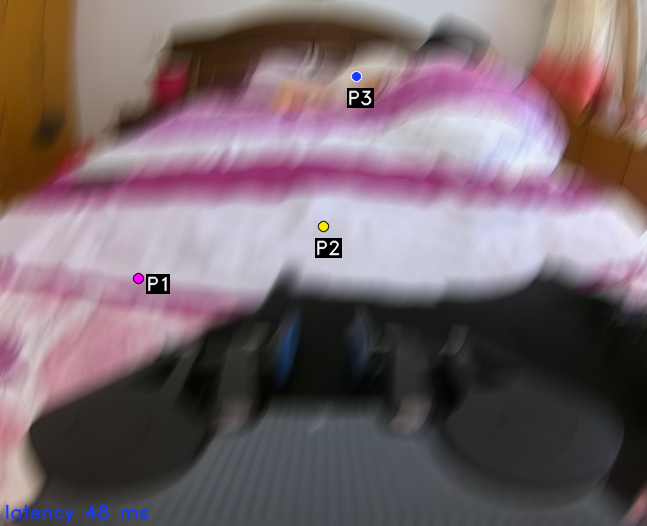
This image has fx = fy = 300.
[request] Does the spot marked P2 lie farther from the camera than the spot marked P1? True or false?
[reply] True.
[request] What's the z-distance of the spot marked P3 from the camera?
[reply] From the lens, the spot marked P3 is about 123.3 cm away.
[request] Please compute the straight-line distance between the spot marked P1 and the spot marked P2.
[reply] Measured point to point, the spot marked P1 and the spot marked P2 are 19.7 cm apart.
